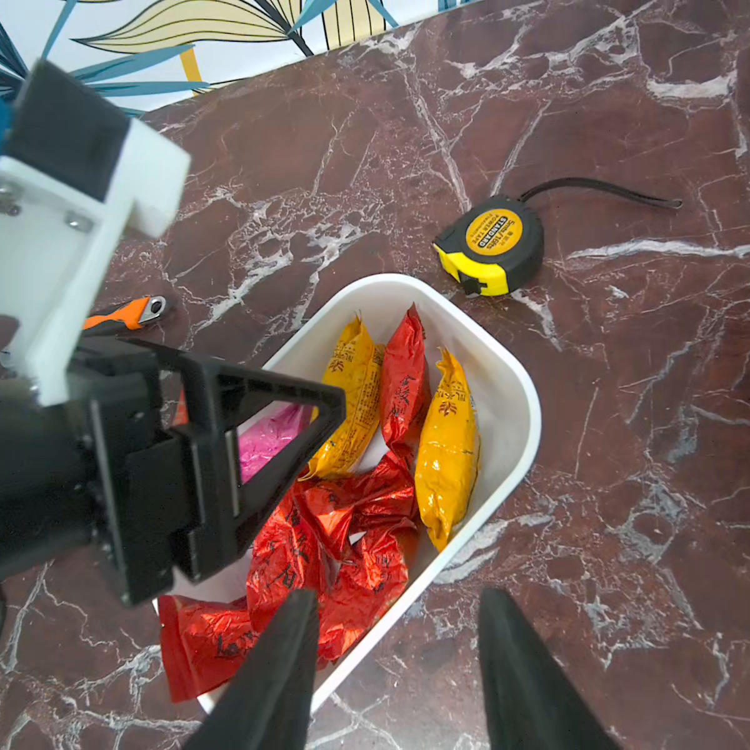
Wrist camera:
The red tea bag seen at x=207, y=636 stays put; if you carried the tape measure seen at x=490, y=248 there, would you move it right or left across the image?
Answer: left
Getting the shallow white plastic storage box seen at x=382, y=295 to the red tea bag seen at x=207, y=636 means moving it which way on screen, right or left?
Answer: left
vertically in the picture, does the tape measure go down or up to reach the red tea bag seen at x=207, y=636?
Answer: down
